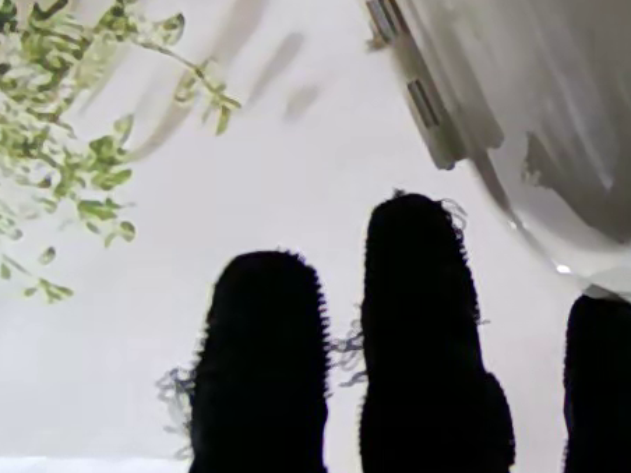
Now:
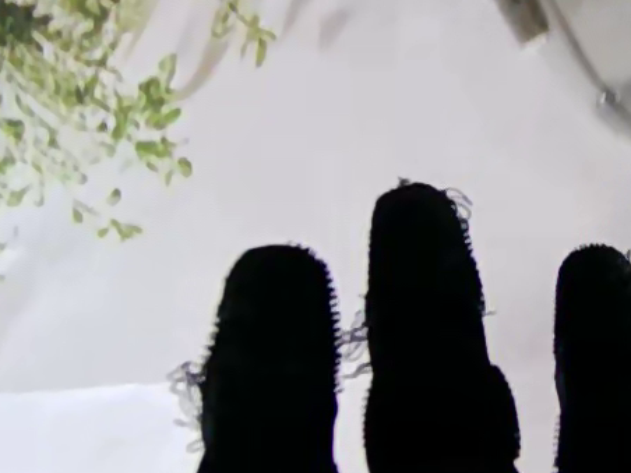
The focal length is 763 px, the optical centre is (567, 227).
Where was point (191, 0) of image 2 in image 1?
[157, 62]
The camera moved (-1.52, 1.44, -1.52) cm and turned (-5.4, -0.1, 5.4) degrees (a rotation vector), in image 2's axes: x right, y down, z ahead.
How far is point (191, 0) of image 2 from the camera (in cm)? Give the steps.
Match in image 1: (157, 62)
Lens distortion: small
Without the rotation = (157, 62) rotated by (5.4, 0.1, -5.4) degrees = (132, 26)
Disparity in x = 132 − 191 = -59 px
Pixels from centre = 132 − 567 = -435 px
Depth = (focal length × move right − pixels from centre × move ahead) / disparity = (763 × (-1.52) − (-435) × (-1.52)) / (-59) = (-1159.76 − 661.2) / (-59) = -1820.96 / (-59) = 30.9 cm
